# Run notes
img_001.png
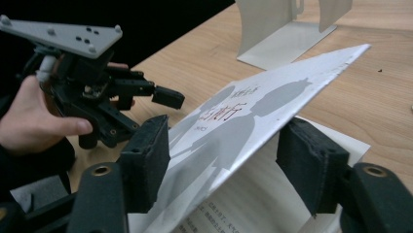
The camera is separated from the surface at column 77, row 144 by 33 cm.
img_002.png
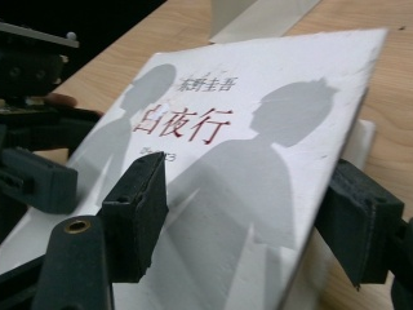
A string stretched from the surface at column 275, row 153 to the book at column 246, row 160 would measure 1 cm.
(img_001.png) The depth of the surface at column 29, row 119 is 21 cm.
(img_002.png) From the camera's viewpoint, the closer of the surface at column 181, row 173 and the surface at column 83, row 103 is the surface at column 181, row 173.
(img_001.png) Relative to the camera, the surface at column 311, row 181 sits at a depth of 7 cm.
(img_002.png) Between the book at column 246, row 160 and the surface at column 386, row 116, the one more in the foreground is the book at column 246, row 160.
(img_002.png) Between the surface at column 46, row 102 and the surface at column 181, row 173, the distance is 18 cm.
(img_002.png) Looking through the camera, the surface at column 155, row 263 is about 9 cm away.
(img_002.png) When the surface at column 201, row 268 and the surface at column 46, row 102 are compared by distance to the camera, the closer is the surface at column 201, row 268.
